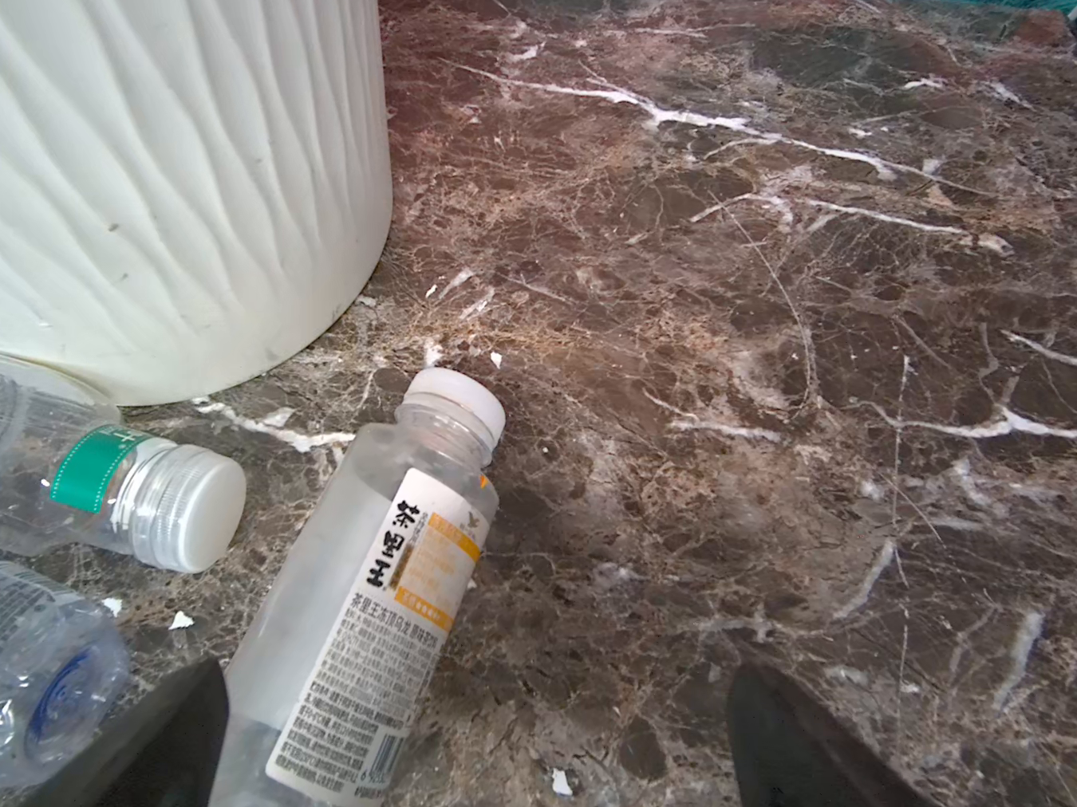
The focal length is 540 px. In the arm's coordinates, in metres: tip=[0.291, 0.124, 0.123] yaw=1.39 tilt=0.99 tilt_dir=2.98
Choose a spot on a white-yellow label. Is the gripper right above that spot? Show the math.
White-yellow label: at (337, 749)
Spot straight below the gripper: (475, 707)
Offset right in the image ≈ -0.036 m
Offset up in the image ≈ -0.010 m
Image right, in the arm's axes = (cos(yaw), sin(yaw)) = (cos(1.39), sin(1.39)) = (0.180, 0.984)
Image up, in the arm's axes = (-sin(yaw), cos(yaw)) = (-0.984, 0.180)
Move = offset right · image right + offset up · image up = -0.036 · (0.180, 0.984) + (-0.010) · (-0.984, 0.180) = (0.003, -0.037) m
Target = tip + move = (0.291, 0.124) + (0.003, -0.037) = (0.294, 0.087) m
Length of the move = √(0.003² + (-0.037)²) = 0.037 m
Lined up (within 0.02 m)? 0.037 ≥ 0.02, so no
